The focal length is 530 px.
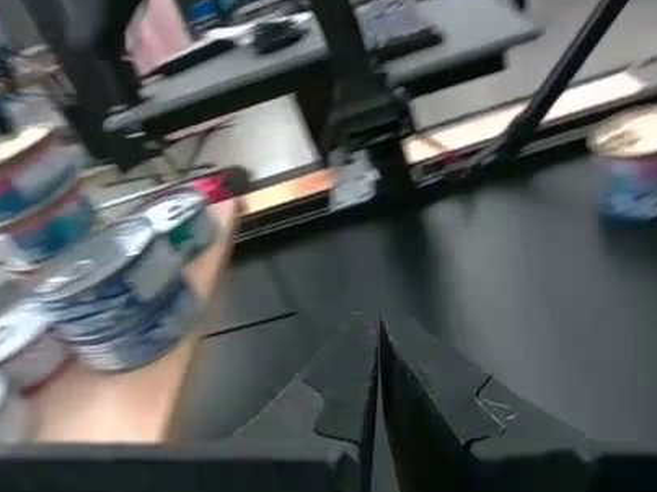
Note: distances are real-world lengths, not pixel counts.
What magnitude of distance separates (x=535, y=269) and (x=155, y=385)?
35.5 centimetres

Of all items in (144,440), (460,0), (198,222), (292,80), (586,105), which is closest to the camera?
(144,440)

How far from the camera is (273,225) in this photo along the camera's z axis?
715mm

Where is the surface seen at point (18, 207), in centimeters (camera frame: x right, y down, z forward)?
(-22.5, -2.8, 38.0)

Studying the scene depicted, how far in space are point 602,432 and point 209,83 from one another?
0.844 meters

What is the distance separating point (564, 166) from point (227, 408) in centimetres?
46.1

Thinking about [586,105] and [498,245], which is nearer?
[498,245]

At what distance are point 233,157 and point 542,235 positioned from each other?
301.4cm

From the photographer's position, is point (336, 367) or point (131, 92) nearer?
point (336, 367)

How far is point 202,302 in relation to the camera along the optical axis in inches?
14.36

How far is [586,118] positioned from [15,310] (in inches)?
25.73

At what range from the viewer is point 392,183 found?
2.186 ft

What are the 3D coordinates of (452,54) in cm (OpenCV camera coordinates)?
(20.9, -32.5, 88.9)

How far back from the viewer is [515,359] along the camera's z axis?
0.423 m

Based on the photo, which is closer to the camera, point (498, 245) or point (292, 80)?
point (498, 245)

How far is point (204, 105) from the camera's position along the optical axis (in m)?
0.949

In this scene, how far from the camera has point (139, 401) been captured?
1.001ft

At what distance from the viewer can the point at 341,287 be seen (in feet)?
1.885

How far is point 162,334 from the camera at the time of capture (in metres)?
0.326

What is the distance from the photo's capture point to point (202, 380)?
530 mm

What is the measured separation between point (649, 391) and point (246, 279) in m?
0.436

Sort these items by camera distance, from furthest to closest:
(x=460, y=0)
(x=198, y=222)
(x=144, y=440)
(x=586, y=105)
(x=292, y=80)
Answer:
1. (x=460, y=0)
2. (x=292, y=80)
3. (x=586, y=105)
4. (x=198, y=222)
5. (x=144, y=440)

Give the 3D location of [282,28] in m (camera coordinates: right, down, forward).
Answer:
(-0.088, -0.417, 1.005)
